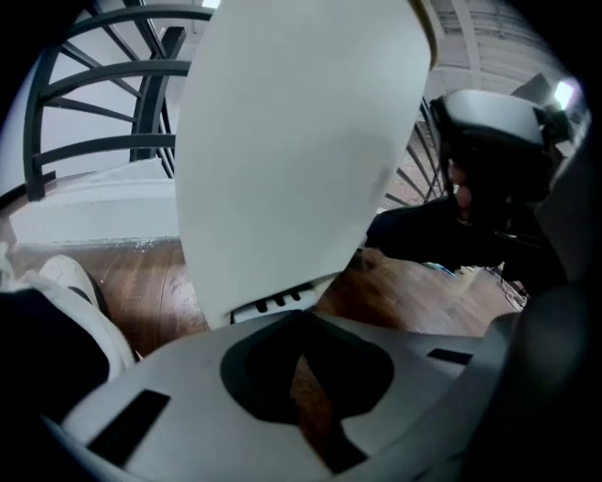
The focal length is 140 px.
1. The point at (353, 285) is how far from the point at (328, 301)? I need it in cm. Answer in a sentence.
The vector from the point at (328, 301) to the point at (353, 285) has a length of 11.0 centimeters.
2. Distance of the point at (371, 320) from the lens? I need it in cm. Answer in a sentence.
The camera sees the point at (371, 320) at a depth of 26.9 centimeters.
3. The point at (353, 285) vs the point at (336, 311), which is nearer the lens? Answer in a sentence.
Weighing the point at (353, 285) against the point at (336, 311) for camera distance, the nearer is the point at (336, 311).
